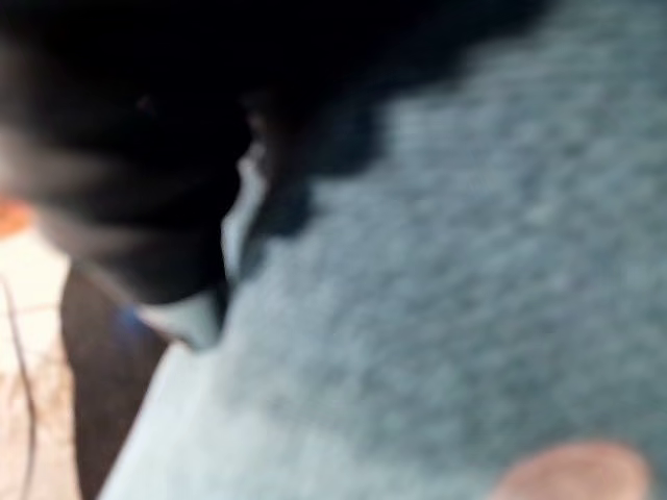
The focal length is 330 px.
### How far does the camera sit from the surface at <396, 365> in cm?
~7.1 cm

### is the surface at <594, 252> further away than 10 cm from cam
no

### How far away from the viewer does the surface at <332, 191> sit in cm?
~7.7 cm

### How far off is the surface at <476, 363> from whoever took this picture in cm?
~6.7 cm

### What is the distance between the camera and the surface at <586, 125> in cm?
~6.5 cm

### Find out if the surface at <389, 449> is farther than 4.7 cm from the camera
yes

### How far are the surface at <389, 449> and the surface at <594, 252> from each other in cm?
~5.6 cm

### What depth does the camera see the surface at <637, 204> at in cm?
~6.2 cm

